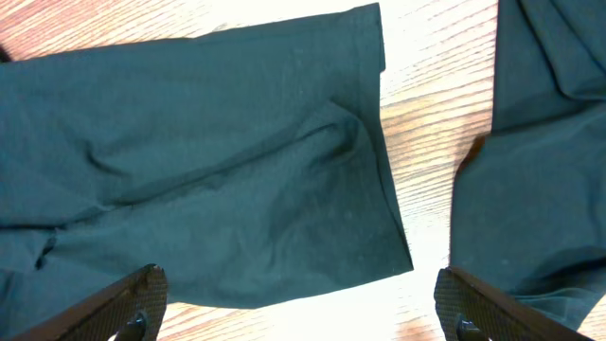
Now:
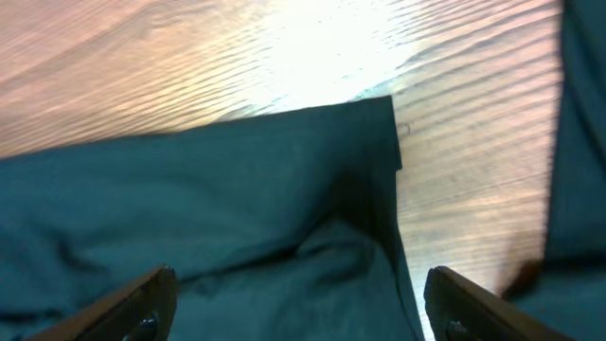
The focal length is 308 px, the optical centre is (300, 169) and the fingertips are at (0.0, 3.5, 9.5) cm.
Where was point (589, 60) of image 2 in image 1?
out of view
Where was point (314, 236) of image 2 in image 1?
[309, 121]
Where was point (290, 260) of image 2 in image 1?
[287, 148]
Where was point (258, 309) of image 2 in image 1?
[261, 196]
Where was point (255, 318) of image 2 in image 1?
[258, 206]
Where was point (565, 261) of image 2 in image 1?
[507, 129]
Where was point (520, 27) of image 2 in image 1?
out of view
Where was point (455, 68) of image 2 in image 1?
out of view
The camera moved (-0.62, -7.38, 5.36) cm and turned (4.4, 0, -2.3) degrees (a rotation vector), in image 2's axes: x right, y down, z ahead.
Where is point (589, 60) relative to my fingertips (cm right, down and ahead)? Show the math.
In image 1: out of view, so can't triangulate
Estimated depth ≈ 19.0 cm
Right of the camera ≈ 18.0 cm
Down from the camera ≈ -6.8 cm
Offset = (right, down, depth) − fingertips = (18.0, -6.8, 19.0) − (0.0, 3.5, 9.5) = (18.0, -10.3, 9.5) cm
Would closing now pinch that exact spot? no
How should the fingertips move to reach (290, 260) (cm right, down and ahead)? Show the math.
In image 1: (287, 148)
Lens distortion: small
Corrected for the turn = (287, 148) rotated by (-4.4, 0, 2.3) degrees = (287, 171)
Disparity in y = 171 − 260 = -89 px
Pixels from centre = 171 − 169 = 2 px
Depth = (focal length × move down − pixels from centre × move ahead) / disparity = (308 × (-7.38) − 2 × 5.36) / (-89) = (-2273.04 − 10.72) / (-89) = -2283.76 / (-89) = 25.7 cm
Right of the camera = (x − centre x) × depth / focal length = (290 − 300) × 25.7 / 308 = -0.8 cm
Down from the camera = (y − centre y) × depth / focal length = (260 − 169) × 25.7 / 308 = 7.6 cm
Offset = (right, down, depth) − fingertips = (-0.8, 7.6, 25.7) − (0.0, 3.5, 9.5) = (-0.8, 4.1, 16.2) cm
Would closing now pinch that exact spot? no
